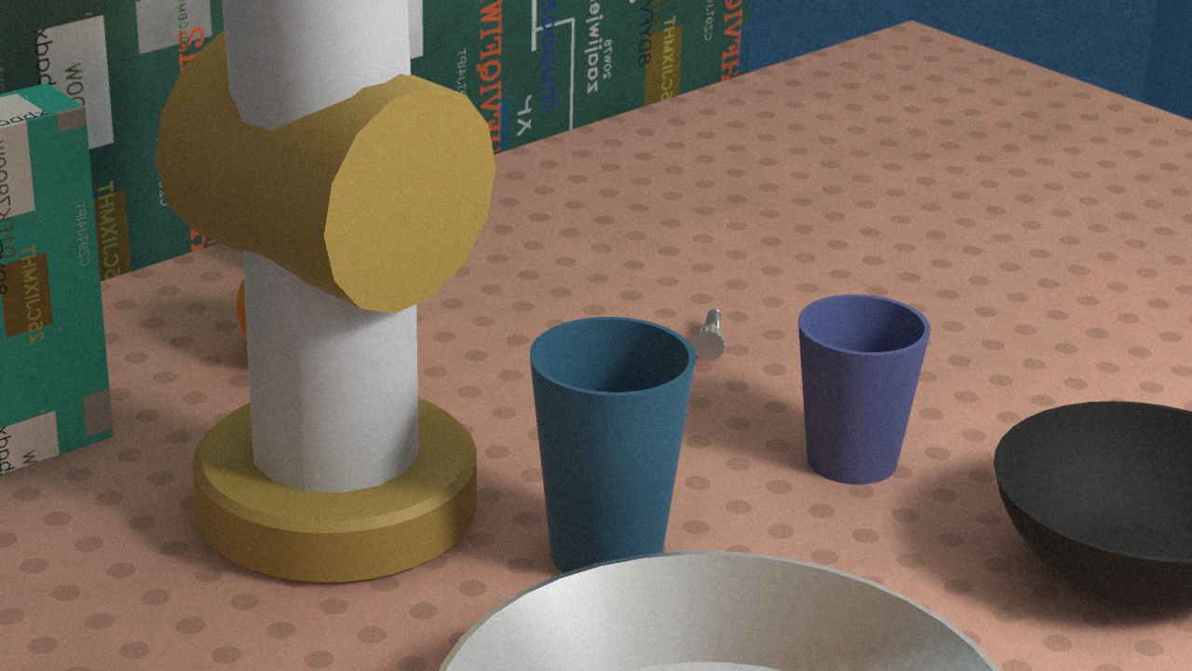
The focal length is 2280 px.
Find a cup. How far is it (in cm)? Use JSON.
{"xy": [609, 434], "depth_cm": 101.9}
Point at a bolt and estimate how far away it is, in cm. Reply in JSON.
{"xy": [710, 338], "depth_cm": 126.0}
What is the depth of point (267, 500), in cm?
106.1
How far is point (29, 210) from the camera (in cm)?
109.4
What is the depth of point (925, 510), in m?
1.134
